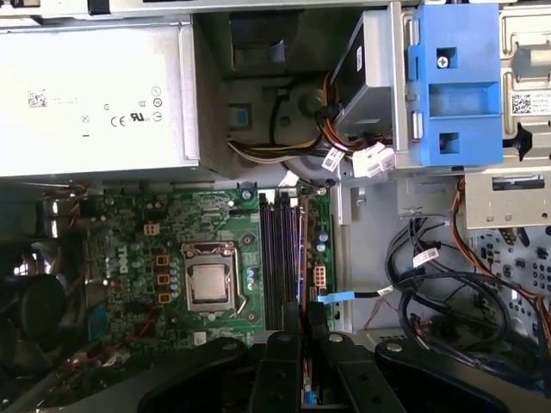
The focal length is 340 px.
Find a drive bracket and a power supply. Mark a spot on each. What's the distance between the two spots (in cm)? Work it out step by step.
Drive bracket: at (456, 86), depth ≈ 17.5 cm
Power supply: at (95, 95), depth ≈ 18.2 cm
Difference across the image ≈ 19.1 cm
Depth difference = 18.2 − 17.5 = 0.7 cm
Total distance = √(difference across the image² + depth difference²) = √(19.1² + 0.7²) = 19.1 cm
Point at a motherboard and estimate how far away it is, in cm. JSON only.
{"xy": [139, 224], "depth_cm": 32.9}
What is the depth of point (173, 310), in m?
0.332
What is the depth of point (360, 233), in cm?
34.7
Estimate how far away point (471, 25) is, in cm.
17.1
